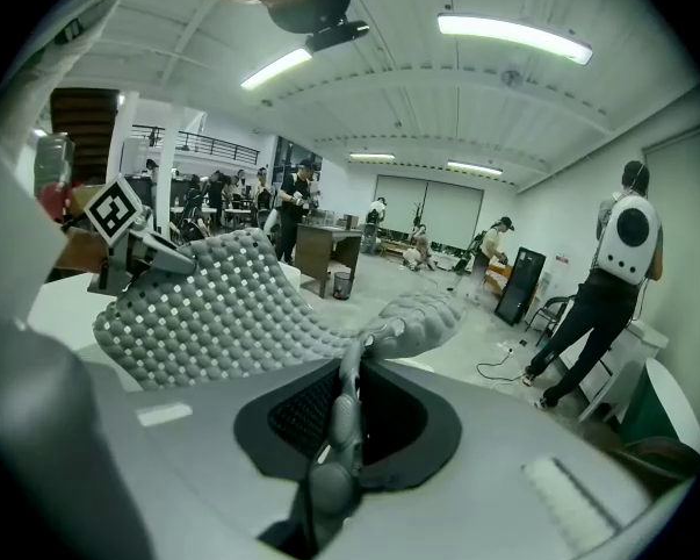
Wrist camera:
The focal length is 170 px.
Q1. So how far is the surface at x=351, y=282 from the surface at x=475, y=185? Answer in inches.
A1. 174 in.

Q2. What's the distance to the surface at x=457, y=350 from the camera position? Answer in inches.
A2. 54 in.

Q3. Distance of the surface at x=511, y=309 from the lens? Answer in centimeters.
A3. 183 cm.

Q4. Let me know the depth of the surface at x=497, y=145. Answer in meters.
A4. 2.03 m.

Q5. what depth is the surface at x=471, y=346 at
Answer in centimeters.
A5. 142 cm.

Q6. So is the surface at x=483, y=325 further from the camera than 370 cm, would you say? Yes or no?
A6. No.

